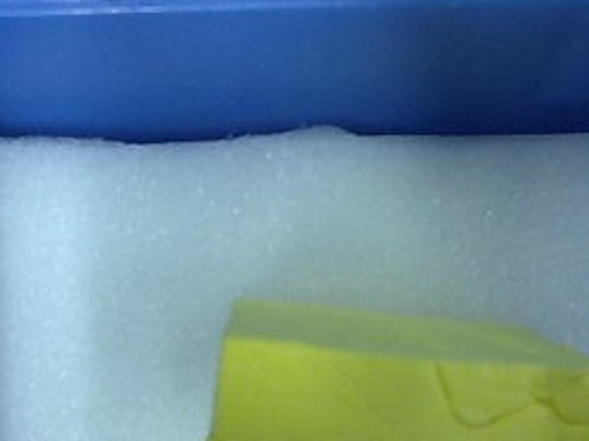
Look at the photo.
What's the camera's distance to pixel (467, 420) (inches)?
5.7 inches

What's the camera's distance to pixel (205, 9) (inches)?
6.7 inches

What's the camera's distance to pixel (315, 241) (inches)?
8.2 inches

What's the camera's distance to pixel (5, 342) (inches)?
8.1 inches

What's the camera's distance to pixel (34, 136) (inches)?
8.2 inches

What's the camera's distance to pixel (391, 144) (inches)?
8.2 inches

